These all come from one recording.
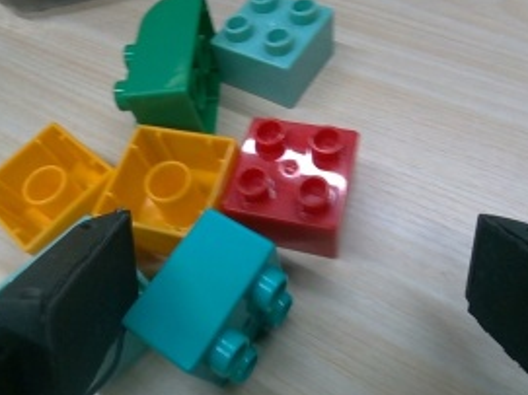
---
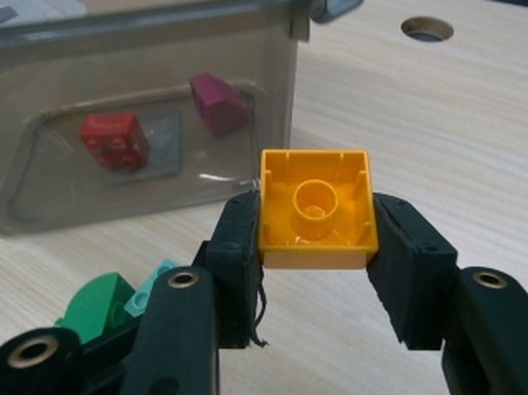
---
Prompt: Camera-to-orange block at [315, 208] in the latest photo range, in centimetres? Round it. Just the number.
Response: 11

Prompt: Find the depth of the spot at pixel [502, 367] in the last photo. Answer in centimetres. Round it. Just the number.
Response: 5

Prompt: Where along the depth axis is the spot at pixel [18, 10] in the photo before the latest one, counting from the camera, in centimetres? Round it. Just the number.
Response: 20

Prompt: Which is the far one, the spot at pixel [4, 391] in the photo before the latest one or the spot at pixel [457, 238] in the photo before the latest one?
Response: spot at pixel [457, 238] in the photo before the latest one

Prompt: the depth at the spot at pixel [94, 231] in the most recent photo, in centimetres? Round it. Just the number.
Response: 23

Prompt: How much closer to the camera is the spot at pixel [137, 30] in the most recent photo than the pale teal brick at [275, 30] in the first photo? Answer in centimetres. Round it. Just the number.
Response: 2

